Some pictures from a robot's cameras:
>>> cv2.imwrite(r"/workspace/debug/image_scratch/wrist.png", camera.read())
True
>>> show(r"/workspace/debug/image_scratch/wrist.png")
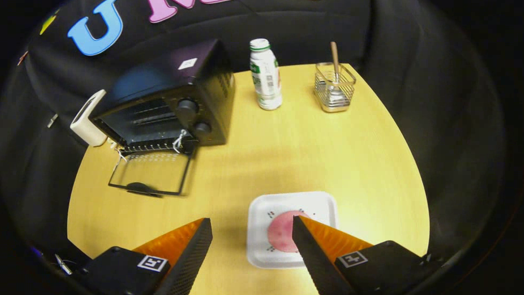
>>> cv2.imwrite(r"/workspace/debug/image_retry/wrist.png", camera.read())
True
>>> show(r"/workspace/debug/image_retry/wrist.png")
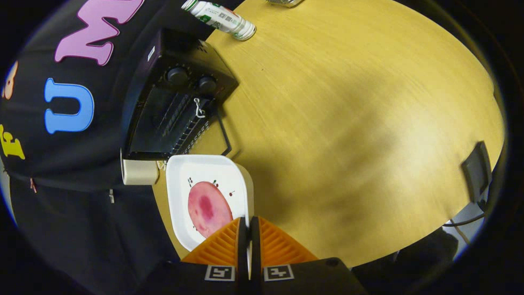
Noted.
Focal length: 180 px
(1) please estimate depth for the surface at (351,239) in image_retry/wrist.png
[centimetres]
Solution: Looks like 21.5 cm.
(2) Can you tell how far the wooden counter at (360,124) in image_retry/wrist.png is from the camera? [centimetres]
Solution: The camera is 21.8 cm from the wooden counter at (360,124) in image_retry/wrist.png.
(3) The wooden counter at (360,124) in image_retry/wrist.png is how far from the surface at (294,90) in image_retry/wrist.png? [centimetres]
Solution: approx 12.5 cm
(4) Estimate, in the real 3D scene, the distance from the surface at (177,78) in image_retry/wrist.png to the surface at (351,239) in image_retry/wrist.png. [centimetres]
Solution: I get 41.0 cm.
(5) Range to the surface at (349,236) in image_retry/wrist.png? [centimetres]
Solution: 21.8 cm from the camera.
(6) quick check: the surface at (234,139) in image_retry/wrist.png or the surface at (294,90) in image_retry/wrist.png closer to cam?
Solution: The surface at (294,90) in image_retry/wrist.png is closer.
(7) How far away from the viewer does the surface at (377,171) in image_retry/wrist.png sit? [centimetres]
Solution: Depth: 20.4 cm.
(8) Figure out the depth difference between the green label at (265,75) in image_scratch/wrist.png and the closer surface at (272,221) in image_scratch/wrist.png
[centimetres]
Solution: About 6.1 cm.
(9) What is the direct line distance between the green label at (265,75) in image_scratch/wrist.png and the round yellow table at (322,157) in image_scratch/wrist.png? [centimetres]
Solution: Around 22.2 cm, point to point.
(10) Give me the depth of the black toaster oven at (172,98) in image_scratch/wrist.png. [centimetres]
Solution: I'd estimate 25.2 cm.
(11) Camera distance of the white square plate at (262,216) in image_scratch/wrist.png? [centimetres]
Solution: About 28.6 cm from the camera.
